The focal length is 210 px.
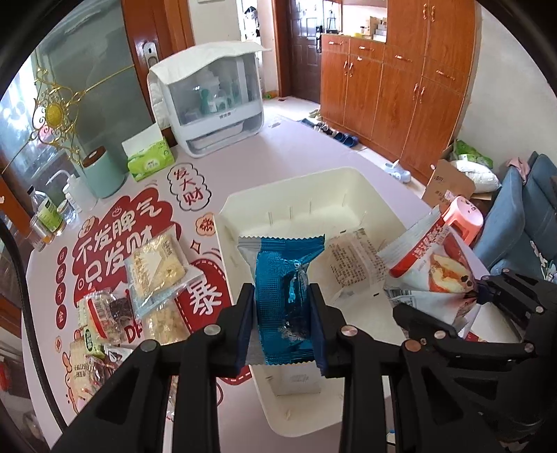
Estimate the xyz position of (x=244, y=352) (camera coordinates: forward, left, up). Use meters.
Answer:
(0.076, 0.013, -0.046)

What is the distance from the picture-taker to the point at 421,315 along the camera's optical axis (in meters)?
0.104

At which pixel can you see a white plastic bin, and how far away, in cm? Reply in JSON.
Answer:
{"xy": [296, 195], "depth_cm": 34.4}

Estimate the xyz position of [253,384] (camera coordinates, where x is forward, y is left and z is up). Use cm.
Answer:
(22.9, 3.1, -19.1)

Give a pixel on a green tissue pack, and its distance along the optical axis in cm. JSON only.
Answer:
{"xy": [150, 160], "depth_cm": 48.5}

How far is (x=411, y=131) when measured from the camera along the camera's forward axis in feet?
4.266

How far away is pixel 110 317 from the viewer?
25.2cm

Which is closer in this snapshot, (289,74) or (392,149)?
(392,149)

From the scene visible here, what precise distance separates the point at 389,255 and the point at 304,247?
0.050 meters

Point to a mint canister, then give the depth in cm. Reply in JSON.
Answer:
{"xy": [103, 174], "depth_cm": 43.4}

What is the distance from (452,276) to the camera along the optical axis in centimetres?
10.5

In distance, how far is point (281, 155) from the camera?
20.08 inches

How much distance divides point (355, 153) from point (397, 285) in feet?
1.577

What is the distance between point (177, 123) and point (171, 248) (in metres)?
0.322

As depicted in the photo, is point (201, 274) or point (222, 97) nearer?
point (201, 274)

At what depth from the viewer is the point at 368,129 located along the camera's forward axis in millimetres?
1644

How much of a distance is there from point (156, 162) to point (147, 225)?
0.681 feet

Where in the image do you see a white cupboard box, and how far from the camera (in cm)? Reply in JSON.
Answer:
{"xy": [209, 105], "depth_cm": 44.4}

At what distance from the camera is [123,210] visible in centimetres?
44.1

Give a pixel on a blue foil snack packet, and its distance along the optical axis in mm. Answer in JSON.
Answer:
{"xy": [282, 258], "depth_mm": 108}

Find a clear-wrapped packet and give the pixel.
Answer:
(352,261)

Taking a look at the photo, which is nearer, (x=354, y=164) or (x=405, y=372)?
(x=405, y=372)

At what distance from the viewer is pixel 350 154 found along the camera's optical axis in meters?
0.501
